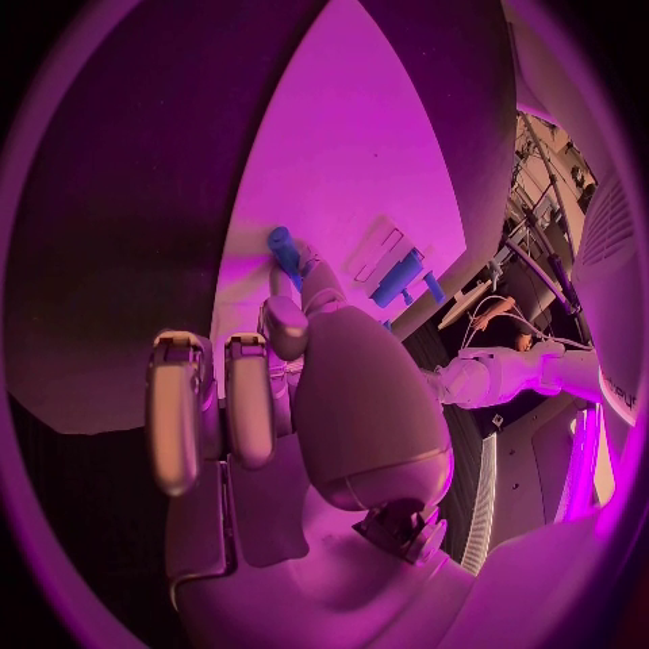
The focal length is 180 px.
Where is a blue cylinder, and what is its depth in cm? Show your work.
Position in the image: (402, 273)
Edges: (375, 302), (420, 257)
Size in pixels = √((420 - 375)² + (302 - 257)²) = 64 px
Actual size ≈ 6.3 cm
Distance from the camera = focal length × actual size / size in pixels = 180 × 6.3 / 64 = 17.7 cm
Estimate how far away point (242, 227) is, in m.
0.10
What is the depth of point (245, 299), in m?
0.14
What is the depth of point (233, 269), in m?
0.12
